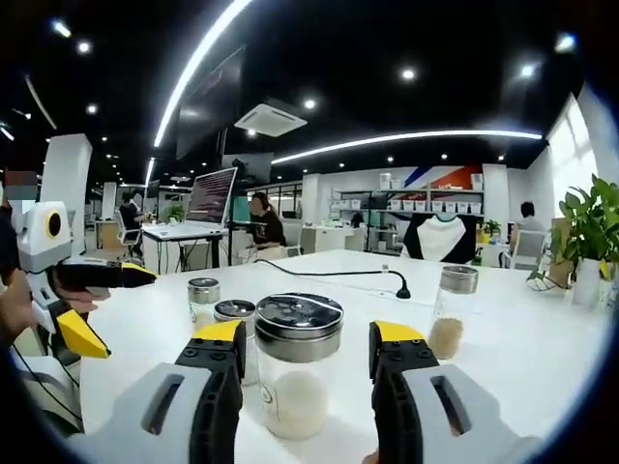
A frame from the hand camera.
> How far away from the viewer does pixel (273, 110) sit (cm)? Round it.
The camera is 259 cm from pixel (273, 110).
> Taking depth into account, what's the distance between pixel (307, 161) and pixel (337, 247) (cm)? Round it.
Close to 301 cm.
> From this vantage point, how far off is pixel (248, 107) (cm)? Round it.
I'd estimate 278 cm.
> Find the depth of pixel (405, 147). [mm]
It's about 4328 mm away.
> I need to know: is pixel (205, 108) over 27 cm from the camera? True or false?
true
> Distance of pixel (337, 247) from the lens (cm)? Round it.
That's 364 cm.
